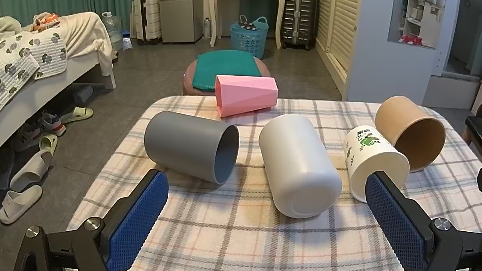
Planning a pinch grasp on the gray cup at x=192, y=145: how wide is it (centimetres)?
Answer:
7 centimetres.
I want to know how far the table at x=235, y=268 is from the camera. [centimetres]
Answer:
18 centimetres.
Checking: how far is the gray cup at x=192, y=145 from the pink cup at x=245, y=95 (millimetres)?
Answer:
159 millimetres.
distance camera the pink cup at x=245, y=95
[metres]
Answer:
0.39 metres.
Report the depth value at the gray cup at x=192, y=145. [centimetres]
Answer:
24 centimetres.
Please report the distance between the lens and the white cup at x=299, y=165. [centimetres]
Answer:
21 centimetres.
